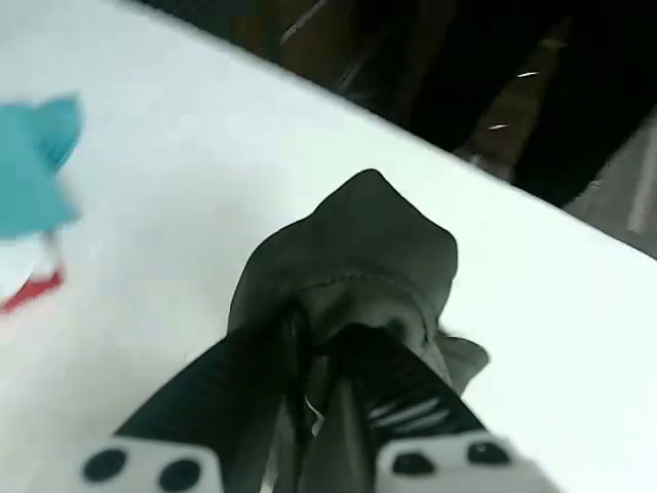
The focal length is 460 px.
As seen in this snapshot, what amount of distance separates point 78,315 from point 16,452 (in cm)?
10.1

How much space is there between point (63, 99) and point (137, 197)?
145 millimetres

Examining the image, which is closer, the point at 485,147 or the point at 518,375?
the point at 518,375

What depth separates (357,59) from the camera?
1.677 m

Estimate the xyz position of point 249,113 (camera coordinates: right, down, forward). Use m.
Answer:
(-0.093, -0.138, 0.479)

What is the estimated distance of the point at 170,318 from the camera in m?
0.369

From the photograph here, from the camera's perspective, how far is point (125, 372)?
0.348m

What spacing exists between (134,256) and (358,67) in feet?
4.731

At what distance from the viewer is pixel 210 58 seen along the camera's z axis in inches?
20.16

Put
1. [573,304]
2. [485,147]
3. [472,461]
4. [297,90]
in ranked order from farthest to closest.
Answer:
[485,147]
[297,90]
[573,304]
[472,461]

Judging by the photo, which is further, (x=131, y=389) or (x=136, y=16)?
(x=136, y=16)

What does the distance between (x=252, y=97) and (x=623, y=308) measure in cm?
41.3

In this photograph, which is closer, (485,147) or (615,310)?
(615,310)

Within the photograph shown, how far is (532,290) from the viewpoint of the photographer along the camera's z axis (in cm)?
41.3

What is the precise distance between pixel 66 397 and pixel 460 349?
298 mm

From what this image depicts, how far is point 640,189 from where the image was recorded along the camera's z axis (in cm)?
139.5

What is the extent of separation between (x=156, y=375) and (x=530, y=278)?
0.324m

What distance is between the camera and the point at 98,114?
45.8 centimetres

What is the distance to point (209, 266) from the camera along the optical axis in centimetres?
39.4

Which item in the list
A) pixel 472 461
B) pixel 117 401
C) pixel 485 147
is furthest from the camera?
pixel 485 147

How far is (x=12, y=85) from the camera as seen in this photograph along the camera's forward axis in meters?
0.465

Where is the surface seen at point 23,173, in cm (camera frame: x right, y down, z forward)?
(-25.0, -5.8, 36.6)

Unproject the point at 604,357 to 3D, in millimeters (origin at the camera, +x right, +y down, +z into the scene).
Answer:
(221, 93, 389)
